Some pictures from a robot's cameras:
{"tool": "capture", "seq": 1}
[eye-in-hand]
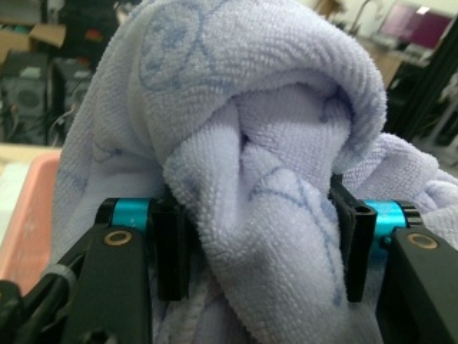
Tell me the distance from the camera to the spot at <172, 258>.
It's about 7.8 centimetres away.
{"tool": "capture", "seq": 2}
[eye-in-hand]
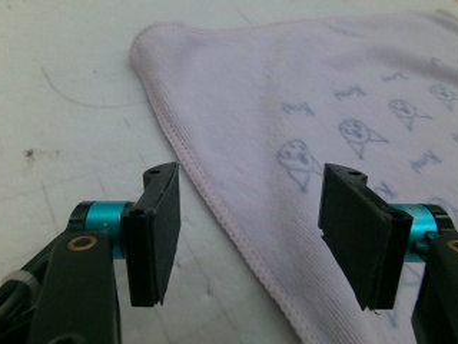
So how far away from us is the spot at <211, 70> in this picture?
About 18.5 centimetres.
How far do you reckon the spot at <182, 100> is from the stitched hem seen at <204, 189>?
It comes to 5.6 centimetres.
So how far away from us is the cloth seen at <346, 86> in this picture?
It's 21.2 centimetres away.
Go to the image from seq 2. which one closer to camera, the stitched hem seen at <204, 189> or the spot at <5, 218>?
The spot at <5, 218> is closer to the camera.
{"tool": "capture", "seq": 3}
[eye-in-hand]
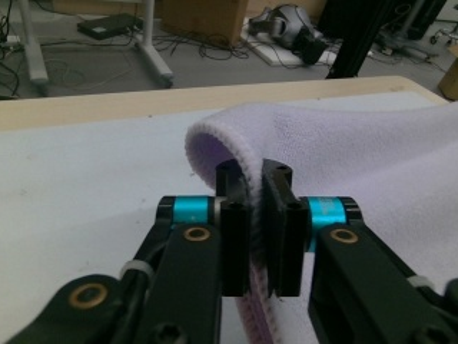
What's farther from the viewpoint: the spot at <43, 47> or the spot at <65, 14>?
My answer is the spot at <65, 14>.
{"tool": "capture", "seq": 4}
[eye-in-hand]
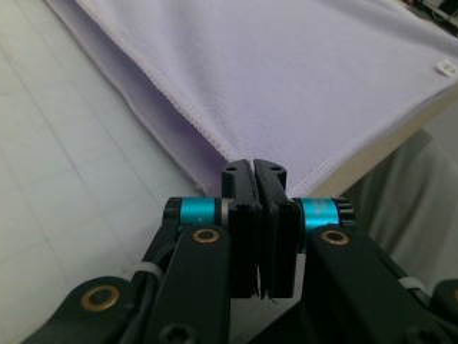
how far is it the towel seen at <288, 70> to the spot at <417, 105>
Somewhere around 10.1 centimetres.
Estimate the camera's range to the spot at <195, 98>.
Close to 16.0 centimetres.
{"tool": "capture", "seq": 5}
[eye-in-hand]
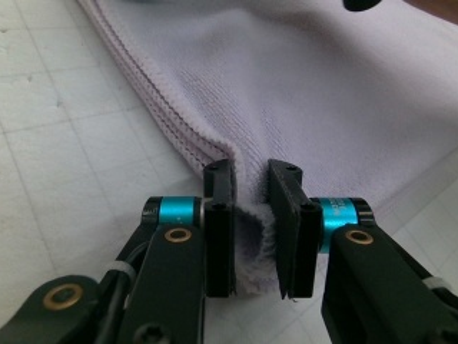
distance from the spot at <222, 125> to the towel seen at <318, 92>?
8.3 centimetres or so.
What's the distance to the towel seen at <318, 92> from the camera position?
Its depth is about 16.9 centimetres.
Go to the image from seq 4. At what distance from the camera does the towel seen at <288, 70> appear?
The towel seen at <288, 70> sits about 20.7 centimetres away.
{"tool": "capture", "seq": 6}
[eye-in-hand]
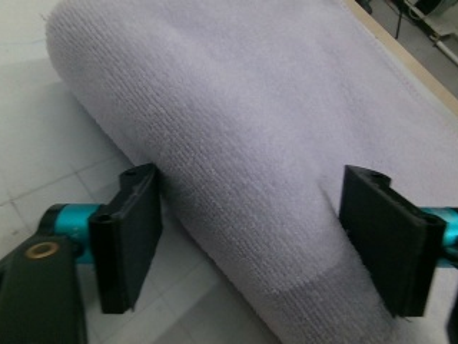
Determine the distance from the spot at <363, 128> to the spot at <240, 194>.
10.5 centimetres
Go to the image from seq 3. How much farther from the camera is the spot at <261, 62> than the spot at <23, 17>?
The spot at <261, 62> is farther by 68.4 centimetres.
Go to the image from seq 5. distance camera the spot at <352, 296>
About 6.1 centimetres.
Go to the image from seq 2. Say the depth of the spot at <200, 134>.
I'd say 15.2 centimetres.
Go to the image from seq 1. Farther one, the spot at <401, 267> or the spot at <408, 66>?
The spot at <408, 66> is further away.
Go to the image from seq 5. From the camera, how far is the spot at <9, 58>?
The camera is 11.1 centimetres from the spot at <9, 58>.
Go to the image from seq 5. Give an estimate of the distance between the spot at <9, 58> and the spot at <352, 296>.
~13.4 centimetres
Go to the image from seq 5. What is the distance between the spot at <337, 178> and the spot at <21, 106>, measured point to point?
12.3 centimetres or so.
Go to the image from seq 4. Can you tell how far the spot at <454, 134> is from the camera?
Estimated at 164.7 centimetres.
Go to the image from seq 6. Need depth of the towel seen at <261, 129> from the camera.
It's about 8.5 centimetres away.
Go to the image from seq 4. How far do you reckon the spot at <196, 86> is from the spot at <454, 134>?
191.0 centimetres or so.
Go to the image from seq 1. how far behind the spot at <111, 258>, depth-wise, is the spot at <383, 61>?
My estimate is 302.9 centimetres.
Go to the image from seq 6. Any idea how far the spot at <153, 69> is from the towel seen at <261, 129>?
Approximately 3.2 centimetres.
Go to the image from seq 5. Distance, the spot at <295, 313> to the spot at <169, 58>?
The distance is about 10.5 centimetres.
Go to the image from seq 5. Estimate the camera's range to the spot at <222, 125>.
Depth: 10.9 centimetres.
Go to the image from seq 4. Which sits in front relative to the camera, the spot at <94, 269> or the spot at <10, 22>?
The spot at <94, 269> is closer to the camera.
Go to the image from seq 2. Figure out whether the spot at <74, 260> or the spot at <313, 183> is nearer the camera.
The spot at <74, 260> sits closer.
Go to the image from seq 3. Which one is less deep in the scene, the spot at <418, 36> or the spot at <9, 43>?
Going with the spot at <9, 43>.
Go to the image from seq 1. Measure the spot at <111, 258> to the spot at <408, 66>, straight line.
I get 355.2 centimetres.
